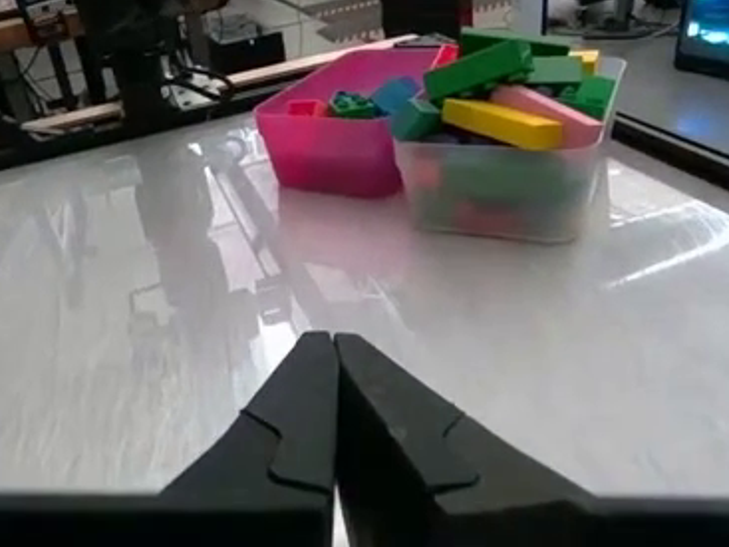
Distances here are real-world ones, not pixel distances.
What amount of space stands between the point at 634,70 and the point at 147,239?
3367 mm

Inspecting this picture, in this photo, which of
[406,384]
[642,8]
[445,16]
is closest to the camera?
[406,384]

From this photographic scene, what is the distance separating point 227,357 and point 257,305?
0.162 feet

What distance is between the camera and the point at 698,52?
3234 mm

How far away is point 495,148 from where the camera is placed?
40.7 cm

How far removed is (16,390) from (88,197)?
274 mm

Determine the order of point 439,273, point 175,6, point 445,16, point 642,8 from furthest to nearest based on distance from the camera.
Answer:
point 642,8 → point 445,16 → point 175,6 → point 439,273

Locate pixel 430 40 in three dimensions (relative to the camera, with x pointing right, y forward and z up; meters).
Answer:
(0.078, 0.807, 0.286)

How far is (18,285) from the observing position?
44.8 cm

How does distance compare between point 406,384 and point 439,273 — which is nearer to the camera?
point 406,384

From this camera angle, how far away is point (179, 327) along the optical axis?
38.6 cm

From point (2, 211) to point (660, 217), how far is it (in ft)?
1.785

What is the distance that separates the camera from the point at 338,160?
1.651 ft

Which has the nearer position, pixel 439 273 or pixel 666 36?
pixel 439 273

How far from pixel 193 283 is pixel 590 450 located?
0.850 feet

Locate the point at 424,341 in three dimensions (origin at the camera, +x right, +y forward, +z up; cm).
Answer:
(3.0, 35.9, -3.6)

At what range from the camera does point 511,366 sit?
1.103 feet

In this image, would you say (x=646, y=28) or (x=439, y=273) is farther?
(x=646, y=28)

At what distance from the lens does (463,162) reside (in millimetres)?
420

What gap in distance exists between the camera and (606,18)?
383.2 centimetres

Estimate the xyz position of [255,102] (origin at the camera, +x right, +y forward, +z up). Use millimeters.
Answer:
(-130, 750, 202)

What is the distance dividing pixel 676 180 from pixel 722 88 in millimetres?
2945

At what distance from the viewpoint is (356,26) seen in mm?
4081
